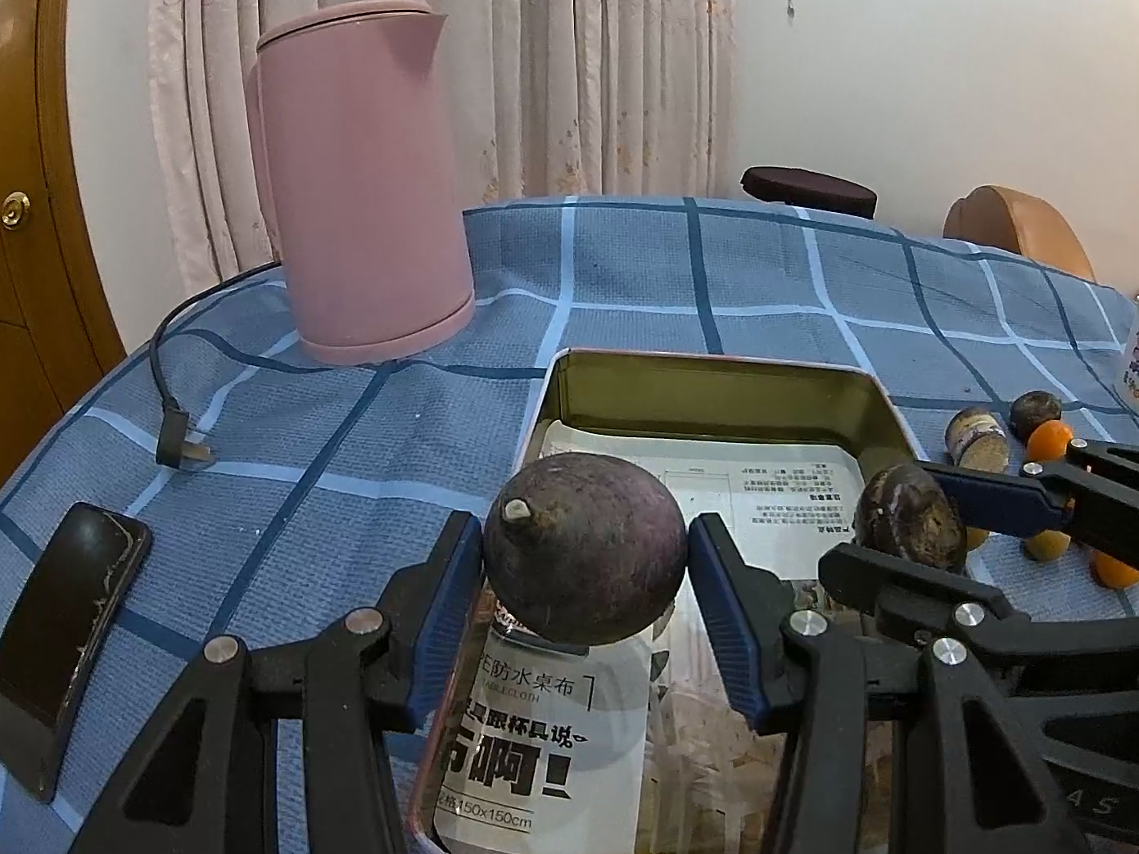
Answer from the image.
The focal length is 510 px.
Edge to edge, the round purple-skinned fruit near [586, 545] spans 4.6 centimeters.
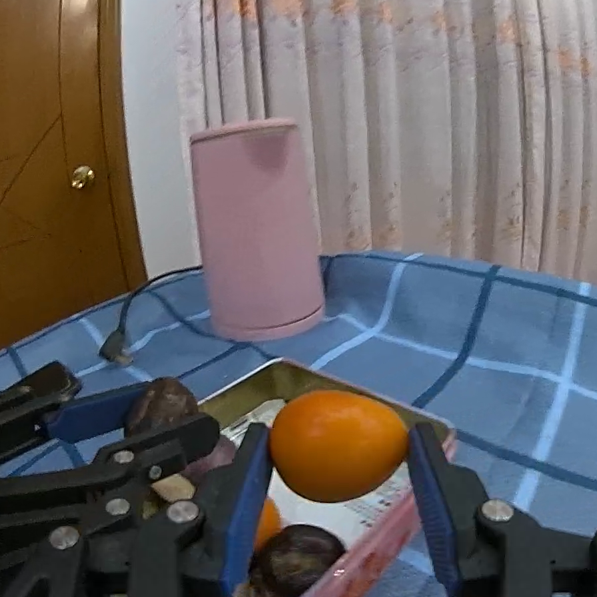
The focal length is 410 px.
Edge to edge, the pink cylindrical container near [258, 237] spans 12.6 centimeters.
